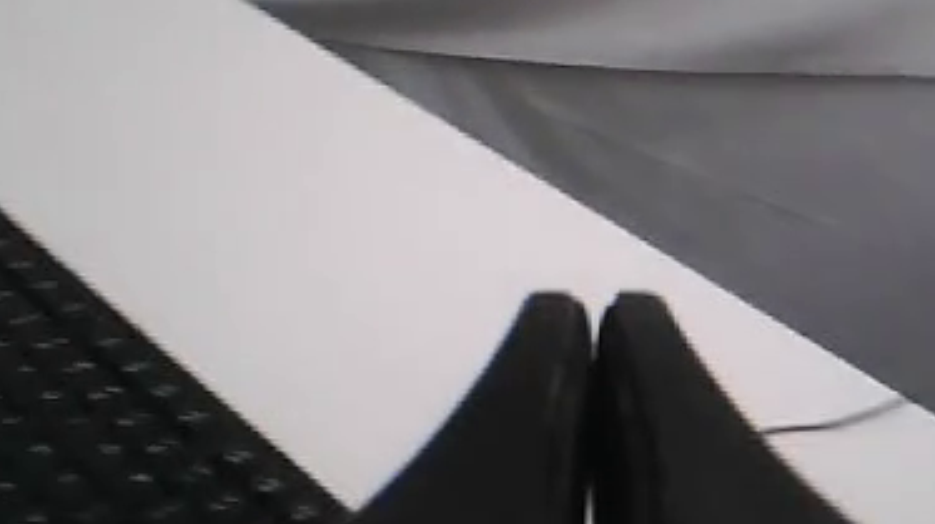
Can you see if the keyboard at (13, 487) is left of the fingertips?
yes
How far should the end effector advance along its axis to be level with the keyboard at (13, 487)? (in mm)
Approx. 266 millimeters.
What's the end-effector-frame vertical offset between the gripper's line and the keyboard at (13, 487)? (in mm)
207 millimeters down.
